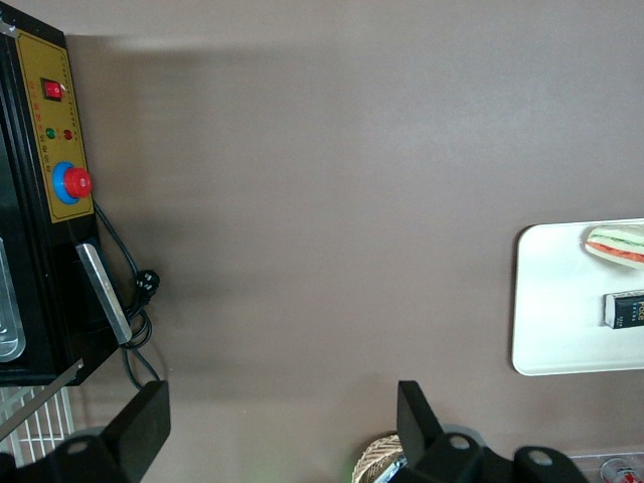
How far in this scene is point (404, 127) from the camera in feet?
1.88

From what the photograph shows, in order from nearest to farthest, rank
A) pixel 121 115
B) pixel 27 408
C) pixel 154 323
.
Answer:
pixel 27 408 → pixel 121 115 → pixel 154 323

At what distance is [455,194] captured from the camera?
59.4cm

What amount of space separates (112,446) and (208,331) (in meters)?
0.56

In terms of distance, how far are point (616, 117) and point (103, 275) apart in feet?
2.53

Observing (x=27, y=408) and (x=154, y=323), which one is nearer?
(x=27, y=408)

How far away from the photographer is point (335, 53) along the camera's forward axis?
0.55 m

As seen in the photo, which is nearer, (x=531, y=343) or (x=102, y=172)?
(x=102, y=172)

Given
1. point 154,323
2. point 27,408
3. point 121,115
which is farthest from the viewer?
point 154,323

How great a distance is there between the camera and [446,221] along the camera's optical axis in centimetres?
60.2

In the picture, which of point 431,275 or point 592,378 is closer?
point 431,275

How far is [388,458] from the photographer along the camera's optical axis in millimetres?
661

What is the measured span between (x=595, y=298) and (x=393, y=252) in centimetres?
34.4

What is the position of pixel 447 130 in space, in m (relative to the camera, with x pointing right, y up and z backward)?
(0.180, 0.171, -0.572)

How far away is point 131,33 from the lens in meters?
0.54

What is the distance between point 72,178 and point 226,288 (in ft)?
0.85

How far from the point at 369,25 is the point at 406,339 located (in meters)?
0.48

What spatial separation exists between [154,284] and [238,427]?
11.52 inches

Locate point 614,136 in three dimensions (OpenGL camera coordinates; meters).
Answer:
(0.432, 0.165, -0.579)

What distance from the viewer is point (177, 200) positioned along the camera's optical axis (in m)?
0.59

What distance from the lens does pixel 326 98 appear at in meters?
0.56

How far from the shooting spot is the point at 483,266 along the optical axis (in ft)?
2.04

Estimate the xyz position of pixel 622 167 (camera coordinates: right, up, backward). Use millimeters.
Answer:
(451, 120, -588)
